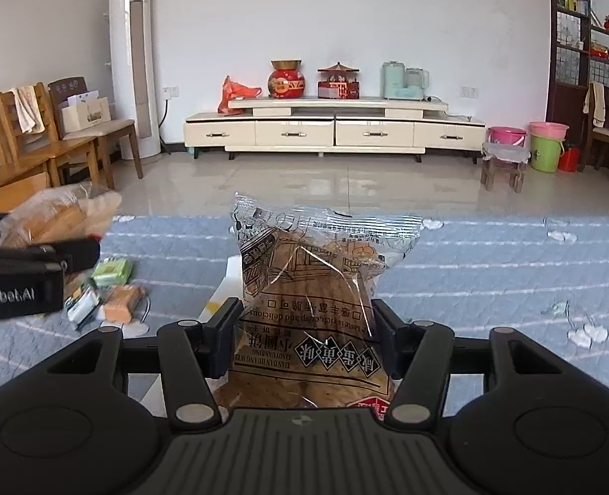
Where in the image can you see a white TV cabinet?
(331, 126)

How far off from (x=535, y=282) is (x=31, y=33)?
2.469 metres

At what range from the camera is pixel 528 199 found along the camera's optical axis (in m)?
1.811

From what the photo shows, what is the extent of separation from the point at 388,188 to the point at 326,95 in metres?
0.811

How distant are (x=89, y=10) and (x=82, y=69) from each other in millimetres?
455

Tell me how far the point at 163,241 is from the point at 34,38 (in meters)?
2.014

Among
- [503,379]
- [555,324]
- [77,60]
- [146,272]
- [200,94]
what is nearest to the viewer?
[503,379]

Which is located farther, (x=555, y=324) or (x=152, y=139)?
(x=152, y=139)

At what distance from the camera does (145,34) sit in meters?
2.148

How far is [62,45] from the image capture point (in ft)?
5.568

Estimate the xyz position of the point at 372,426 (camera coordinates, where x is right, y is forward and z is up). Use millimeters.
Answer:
(11, 56, -30)

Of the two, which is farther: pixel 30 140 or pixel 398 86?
pixel 398 86

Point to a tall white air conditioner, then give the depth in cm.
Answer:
[135, 62], 215.7 cm

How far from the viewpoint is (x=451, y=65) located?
7.327 ft

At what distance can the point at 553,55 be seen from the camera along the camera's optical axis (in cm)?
205.5

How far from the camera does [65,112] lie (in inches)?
67.75

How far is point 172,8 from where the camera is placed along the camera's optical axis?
2.145 meters

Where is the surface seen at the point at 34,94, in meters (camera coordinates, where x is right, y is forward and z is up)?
(-1.514, 1.506, 0.808)

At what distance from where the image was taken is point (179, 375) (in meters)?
0.069
